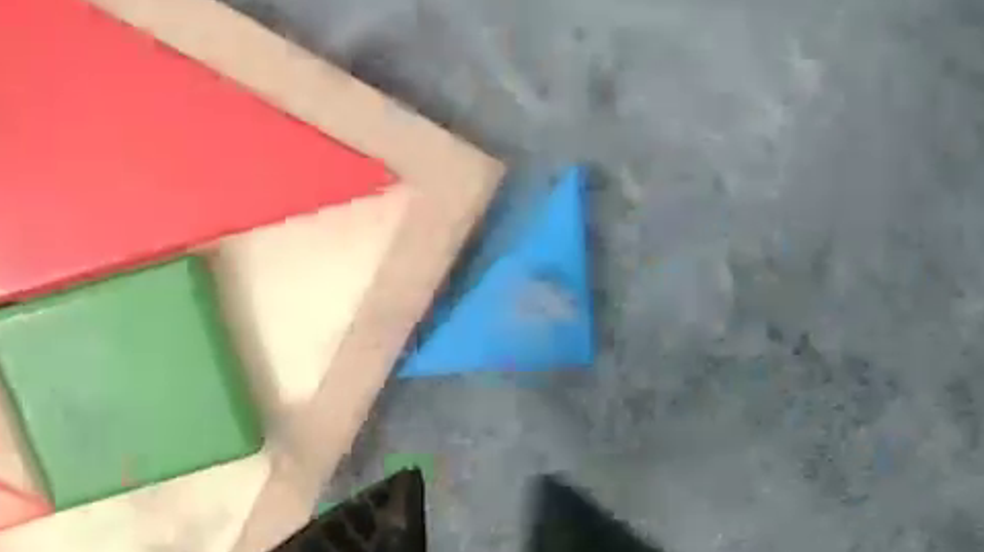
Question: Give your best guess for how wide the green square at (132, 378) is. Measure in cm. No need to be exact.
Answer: 4 cm

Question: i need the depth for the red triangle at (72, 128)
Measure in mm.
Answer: 147 mm

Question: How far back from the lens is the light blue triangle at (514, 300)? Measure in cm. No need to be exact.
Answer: 16 cm

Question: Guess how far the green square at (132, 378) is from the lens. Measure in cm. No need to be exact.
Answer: 15 cm

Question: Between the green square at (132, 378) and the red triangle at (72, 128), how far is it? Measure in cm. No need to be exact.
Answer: 4 cm

